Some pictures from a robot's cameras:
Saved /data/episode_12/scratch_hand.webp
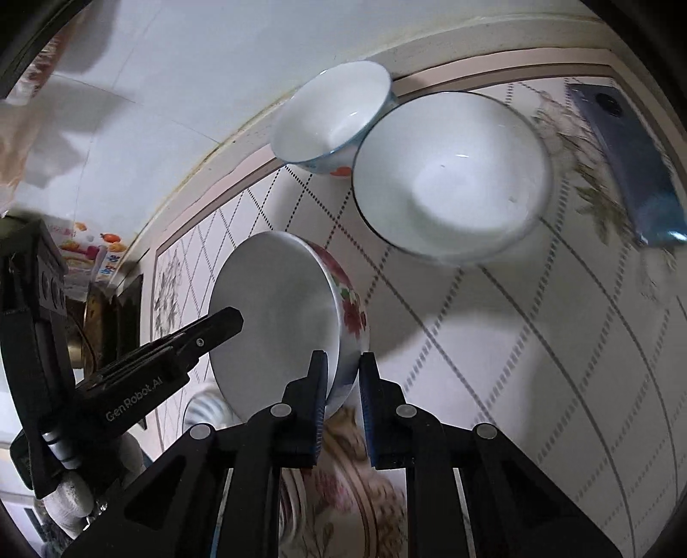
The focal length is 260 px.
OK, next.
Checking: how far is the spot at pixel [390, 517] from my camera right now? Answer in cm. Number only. 15.3
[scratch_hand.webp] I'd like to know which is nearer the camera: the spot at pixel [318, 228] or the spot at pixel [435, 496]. spot at pixel [435, 496]
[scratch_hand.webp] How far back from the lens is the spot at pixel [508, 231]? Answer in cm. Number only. 14.3
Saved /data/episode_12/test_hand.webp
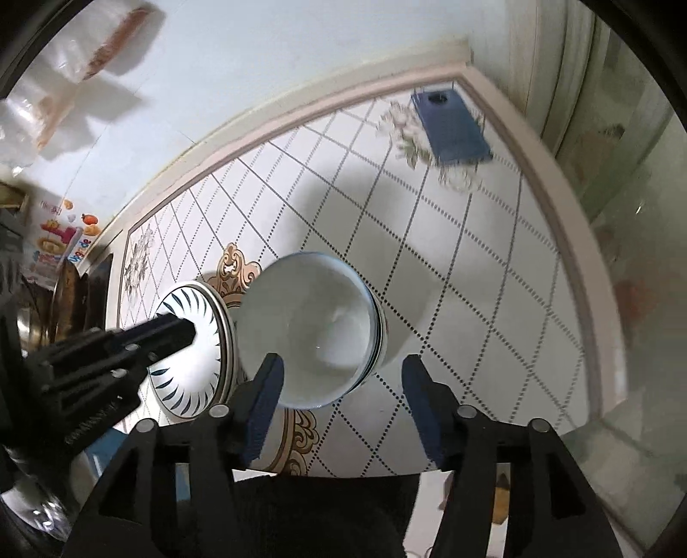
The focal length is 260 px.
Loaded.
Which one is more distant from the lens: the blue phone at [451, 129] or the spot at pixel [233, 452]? blue phone at [451, 129]
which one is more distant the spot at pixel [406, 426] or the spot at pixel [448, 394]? spot at pixel [406, 426]
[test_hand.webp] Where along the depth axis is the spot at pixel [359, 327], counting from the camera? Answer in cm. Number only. 24.3
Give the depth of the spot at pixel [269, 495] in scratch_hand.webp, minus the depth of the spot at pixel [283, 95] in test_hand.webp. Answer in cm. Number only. -30.9
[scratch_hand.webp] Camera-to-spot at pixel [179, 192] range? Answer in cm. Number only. 36.5
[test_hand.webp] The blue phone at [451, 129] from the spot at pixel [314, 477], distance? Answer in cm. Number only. 45.0
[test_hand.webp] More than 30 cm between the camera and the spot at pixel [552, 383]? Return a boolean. False
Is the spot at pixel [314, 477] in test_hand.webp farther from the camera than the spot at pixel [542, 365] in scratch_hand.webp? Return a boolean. True
